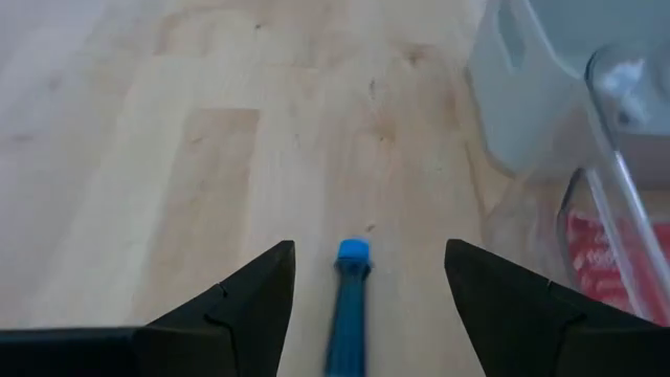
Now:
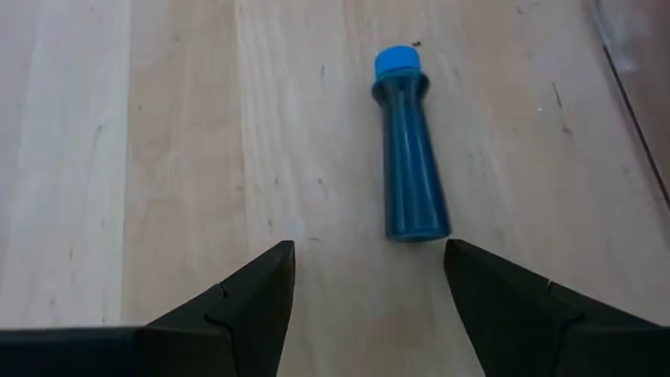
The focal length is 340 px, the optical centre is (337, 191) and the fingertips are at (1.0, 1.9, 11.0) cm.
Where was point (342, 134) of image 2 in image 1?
[308, 292]
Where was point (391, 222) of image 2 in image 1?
[328, 367]
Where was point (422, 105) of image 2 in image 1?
[364, 284]
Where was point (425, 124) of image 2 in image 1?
[364, 298]
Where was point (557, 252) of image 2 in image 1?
out of view
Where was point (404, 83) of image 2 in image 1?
[354, 268]
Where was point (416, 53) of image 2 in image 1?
[366, 246]
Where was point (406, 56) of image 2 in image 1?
[359, 248]
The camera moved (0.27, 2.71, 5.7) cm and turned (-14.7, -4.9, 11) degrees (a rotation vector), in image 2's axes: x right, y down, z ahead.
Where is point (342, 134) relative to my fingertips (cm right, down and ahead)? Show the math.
In image 1: (308, 292)
Lens distortion: small
With the camera's turn undone = (308, 292) rotated by (14.7, 4.9, -11) degrees = (348, 203)
Parallax in y = 203 - 134 = 69 px
Pixels from centre = 203 - 191 = 12 px
Depth = (focal length × move down - pixels from centre × move ahead) / parallax = (340 × 2.71 - 12 × 5.7) / 69 = (921.4 - 68.4) / 69 = 853 / 69 = 12.4 cm
Right of the camera = (x - centre x) × depth / focal length = (342 - 337) × 12.4 / 340 = 0.2 cm
Down from the camera = (y - centre y) × depth / focal length = (134 - 191) × 12.4 / 340 = -2.1 cm
Offset = (right, down, depth) - fingertips = (0.2, -2.1, 12.4) - (1.0, 1.9, 11.0) = (-0.8, -4.0, 1.4) cm
Between the fingers? no
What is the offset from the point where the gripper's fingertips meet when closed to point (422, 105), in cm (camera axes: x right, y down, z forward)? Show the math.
In image 1: (364, 284)
Lens distortion: small
With the camera's turn undone = (364, 284) rotated by (14.7, 4.9, -11) degrees = (401, 186)
Parallax in y = 186 - 105 = 81 px
Pixels from centre = 186 - 191 = -5 px
Depth = (focal length × move down - pixels from centre × move ahead) / parallax = (340 × 2.71 - (-5) × 5.7) / 81 = (921.4 - (-28.5)) / 81 = 949.9 / 81 = 11.7 cm
Right of the camera = (x - centre x) × depth / focal length = (422 - 337) × 11.7 / 340 = 2.9 cm
Down from the camera = (y - centre y) × depth / focal length = (105 - 191) × 11.7 / 340 = -3.0 cm
Offset = (right, down, depth) - fingertips = (2.9, -3.0, 11.7) - (1.0, 1.9, 11.0) = (1.9, -4.9, 0.7) cm
Between the fingers? no
